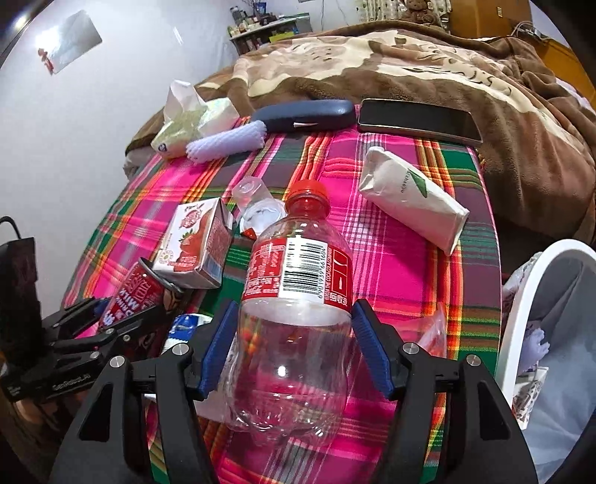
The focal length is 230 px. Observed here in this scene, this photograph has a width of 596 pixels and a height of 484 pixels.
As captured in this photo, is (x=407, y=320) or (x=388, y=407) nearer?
(x=388, y=407)

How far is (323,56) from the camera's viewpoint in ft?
2.10

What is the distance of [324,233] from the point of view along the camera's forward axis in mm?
116

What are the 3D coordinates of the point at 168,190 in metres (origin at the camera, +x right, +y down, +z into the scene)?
(-0.178, -0.083, 0.291)

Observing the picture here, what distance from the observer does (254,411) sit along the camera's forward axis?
7.7cm

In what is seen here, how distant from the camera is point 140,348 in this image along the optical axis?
136 mm

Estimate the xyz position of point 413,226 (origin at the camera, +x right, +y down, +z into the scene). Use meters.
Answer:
(0.083, -0.014, 0.141)

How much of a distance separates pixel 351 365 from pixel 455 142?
0.812 feet

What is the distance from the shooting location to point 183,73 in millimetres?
1239

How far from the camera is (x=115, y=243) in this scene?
27.2 cm

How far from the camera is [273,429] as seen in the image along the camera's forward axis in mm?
73

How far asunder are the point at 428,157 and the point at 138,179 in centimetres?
48.1

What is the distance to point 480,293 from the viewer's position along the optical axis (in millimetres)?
115

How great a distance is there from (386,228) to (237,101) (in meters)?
0.50

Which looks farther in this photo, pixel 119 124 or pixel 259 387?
pixel 119 124

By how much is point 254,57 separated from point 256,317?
1.20m

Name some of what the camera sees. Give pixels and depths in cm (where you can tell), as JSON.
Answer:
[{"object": "white paper bag", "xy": [410, 197], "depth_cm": 12.4}, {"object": "white bin", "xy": [510, 320]}, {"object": "clear plastic bottle", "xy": [298, 305]}, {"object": "strawberry drink carton", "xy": [196, 246], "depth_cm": 16.6}]

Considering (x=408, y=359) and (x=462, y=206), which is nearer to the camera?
(x=408, y=359)
